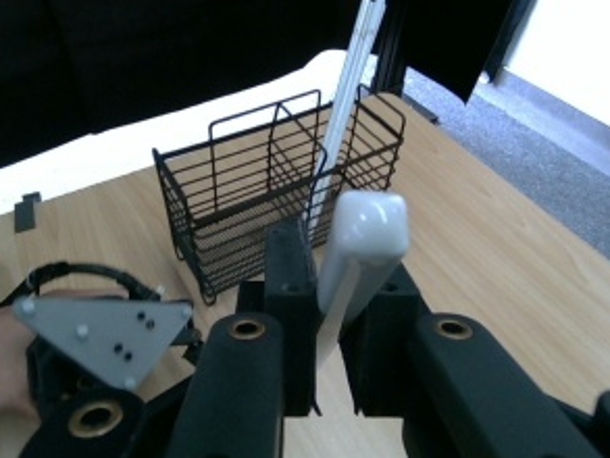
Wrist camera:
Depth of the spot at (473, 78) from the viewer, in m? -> about 1.407 metres
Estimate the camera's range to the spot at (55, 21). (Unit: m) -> about 1.000 metres
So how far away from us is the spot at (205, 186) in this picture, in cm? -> about 52.9 centimetres
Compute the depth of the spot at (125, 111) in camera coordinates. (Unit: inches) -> about 49.4 inches
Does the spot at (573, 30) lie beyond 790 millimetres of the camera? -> yes
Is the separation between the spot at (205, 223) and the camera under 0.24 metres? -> no
